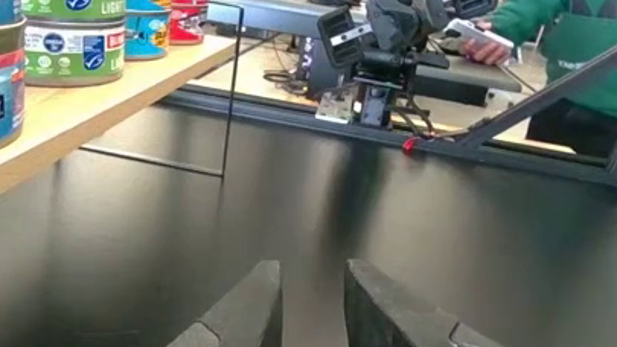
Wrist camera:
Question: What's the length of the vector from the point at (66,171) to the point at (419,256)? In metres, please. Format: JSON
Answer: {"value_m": 0.379}

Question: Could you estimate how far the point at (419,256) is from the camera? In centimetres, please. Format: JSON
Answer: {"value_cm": 48.0}

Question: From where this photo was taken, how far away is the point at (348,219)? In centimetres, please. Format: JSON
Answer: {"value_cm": 52.6}

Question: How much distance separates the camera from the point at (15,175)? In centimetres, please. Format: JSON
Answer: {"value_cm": 18.1}

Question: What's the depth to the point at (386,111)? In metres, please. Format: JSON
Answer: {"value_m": 0.783}

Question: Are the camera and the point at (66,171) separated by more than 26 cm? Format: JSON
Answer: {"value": true}

